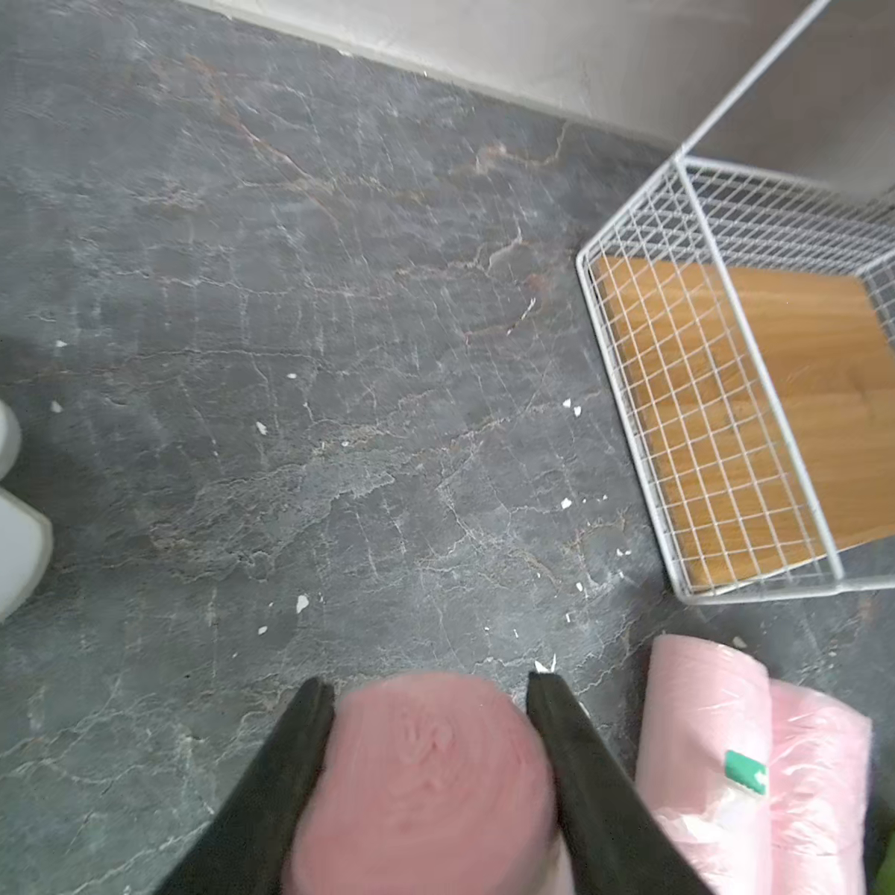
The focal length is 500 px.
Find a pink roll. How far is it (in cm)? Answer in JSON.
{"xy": [432, 799], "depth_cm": 7.2}
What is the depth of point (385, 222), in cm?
26.8
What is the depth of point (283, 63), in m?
0.276
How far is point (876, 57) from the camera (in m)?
0.386
